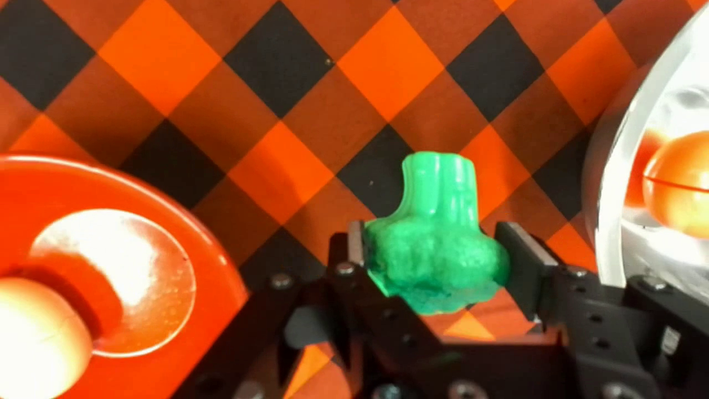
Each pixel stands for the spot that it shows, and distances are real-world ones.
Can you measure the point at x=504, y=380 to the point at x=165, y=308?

199 millimetres

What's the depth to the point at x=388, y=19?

203 millimetres

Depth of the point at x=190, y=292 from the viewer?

227 millimetres

